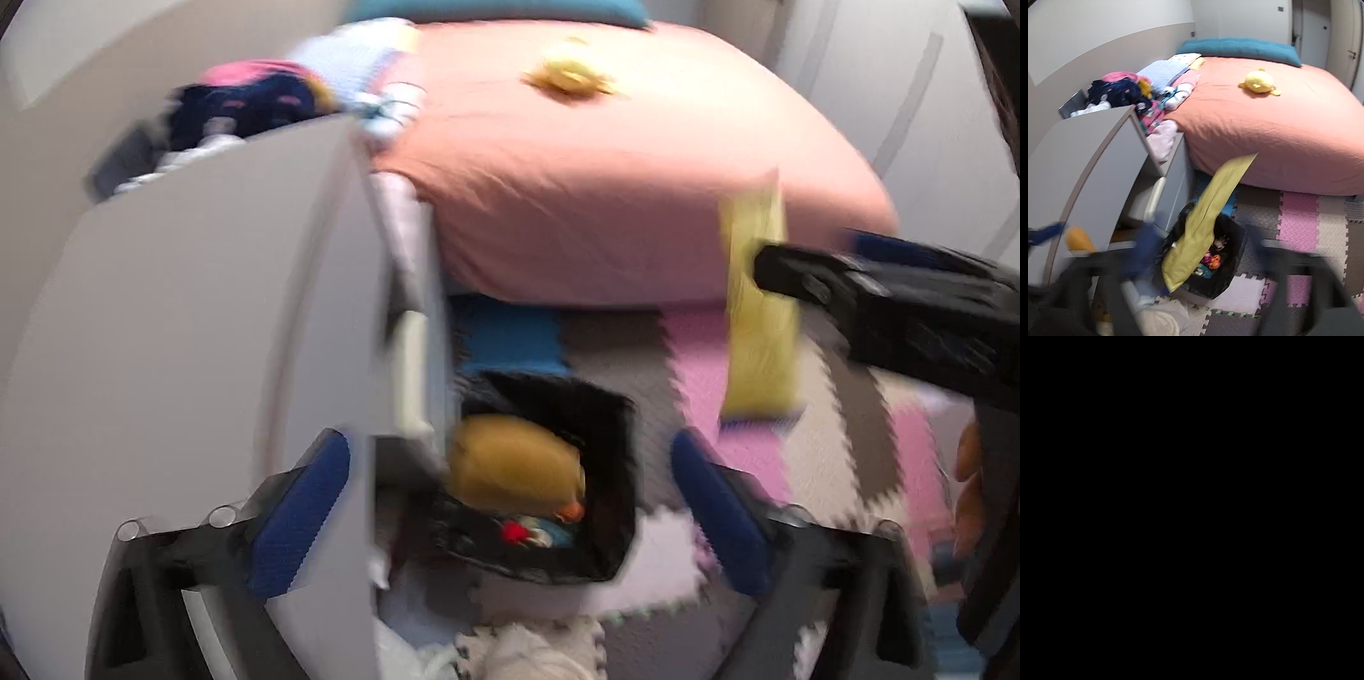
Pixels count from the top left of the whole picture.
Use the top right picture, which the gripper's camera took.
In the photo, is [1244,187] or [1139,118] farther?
[1244,187]

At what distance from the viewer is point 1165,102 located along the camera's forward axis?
2.526ft

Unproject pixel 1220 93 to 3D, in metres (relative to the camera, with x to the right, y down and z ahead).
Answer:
(0.146, -0.459, 0.888)

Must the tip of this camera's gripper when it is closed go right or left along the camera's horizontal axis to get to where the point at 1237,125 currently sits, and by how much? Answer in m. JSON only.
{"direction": "right", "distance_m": 0.192}

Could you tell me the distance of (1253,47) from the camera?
4.196 ft

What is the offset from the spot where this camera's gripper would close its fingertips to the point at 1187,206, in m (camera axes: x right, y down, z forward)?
(-0.046, 0.145, 0.626)

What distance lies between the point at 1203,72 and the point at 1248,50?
0.702 m

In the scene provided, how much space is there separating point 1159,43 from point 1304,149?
4.943ft

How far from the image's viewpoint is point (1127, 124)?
37.6 centimetres

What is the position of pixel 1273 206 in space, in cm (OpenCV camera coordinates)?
(48.5, 23.9, 89.4)

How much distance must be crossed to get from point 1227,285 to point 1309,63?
12.951 feet

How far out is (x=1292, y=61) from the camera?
3.946ft

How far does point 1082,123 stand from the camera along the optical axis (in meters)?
0.387

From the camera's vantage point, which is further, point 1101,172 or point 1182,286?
point 1182,286

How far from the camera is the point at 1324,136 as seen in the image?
0.605m

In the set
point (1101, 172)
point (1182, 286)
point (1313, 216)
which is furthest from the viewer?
point (1313, 216)

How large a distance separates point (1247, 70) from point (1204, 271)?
1.499m

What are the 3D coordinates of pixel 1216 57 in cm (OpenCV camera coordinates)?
(22.4, -124.0, 145.5)

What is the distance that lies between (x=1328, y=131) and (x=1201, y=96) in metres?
0.758

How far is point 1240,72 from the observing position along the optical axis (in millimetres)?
1097

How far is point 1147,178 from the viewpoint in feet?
2.061

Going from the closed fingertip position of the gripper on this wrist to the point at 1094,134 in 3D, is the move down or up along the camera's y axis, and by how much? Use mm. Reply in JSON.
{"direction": "up", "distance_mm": 126}

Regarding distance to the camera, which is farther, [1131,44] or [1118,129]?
[1131,44]

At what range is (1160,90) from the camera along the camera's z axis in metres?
0.773

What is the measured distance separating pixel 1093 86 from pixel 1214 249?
1050 millimetres

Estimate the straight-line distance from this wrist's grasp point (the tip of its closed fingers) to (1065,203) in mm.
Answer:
261

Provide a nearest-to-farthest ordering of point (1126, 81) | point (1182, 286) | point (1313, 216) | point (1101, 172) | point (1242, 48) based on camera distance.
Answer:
point (1101, 172) → point (1182, 286) → point (1126, 81) → point (1313, 216) → point (1242, 48)
